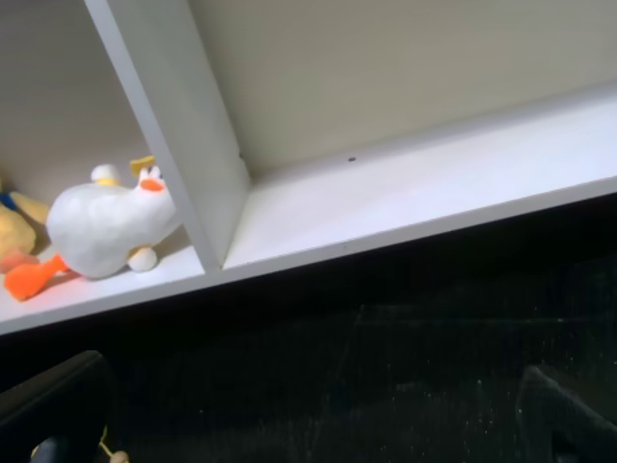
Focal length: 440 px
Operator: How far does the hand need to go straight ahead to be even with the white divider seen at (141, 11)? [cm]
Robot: 25.1 cm or so.
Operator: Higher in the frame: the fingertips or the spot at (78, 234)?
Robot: The spot at (78, 234) is higher in the frame.
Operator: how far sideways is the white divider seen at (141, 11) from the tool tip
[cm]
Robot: Looks like 12.4 cm left.
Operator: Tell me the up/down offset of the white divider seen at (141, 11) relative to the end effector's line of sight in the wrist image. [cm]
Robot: Should be 6.4 cm up.
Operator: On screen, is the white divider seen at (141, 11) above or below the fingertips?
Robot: The white divider seen at (141, 11) appears above the fingertips in the shot.
